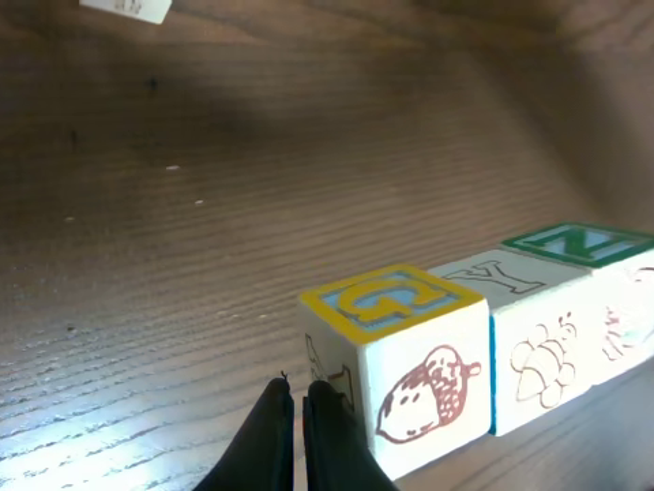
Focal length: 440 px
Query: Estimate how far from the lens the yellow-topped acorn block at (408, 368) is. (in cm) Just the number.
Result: 8.0
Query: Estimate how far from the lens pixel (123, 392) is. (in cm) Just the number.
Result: 16.7
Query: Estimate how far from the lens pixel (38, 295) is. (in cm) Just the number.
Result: 15.2
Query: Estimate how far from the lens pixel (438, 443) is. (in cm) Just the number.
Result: 8.7
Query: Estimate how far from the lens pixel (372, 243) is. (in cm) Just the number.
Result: 23.5
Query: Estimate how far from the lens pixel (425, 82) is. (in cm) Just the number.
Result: 25.9
